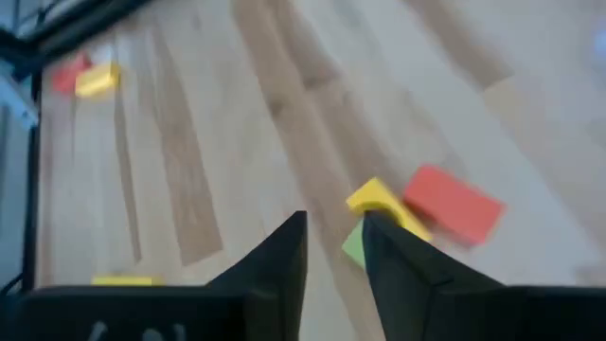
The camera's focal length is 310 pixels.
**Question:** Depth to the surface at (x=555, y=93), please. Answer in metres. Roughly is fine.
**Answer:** ~0.24 m.

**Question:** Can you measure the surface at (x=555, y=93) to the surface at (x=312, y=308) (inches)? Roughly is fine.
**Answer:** ~10 in.

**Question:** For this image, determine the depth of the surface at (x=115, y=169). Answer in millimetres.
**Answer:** ~365 mm.

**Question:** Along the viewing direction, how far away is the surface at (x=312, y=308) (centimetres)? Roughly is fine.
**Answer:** ~25 cm.

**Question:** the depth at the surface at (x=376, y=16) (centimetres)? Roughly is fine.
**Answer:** ~32 cm.

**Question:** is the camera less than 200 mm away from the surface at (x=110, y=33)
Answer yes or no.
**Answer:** No.

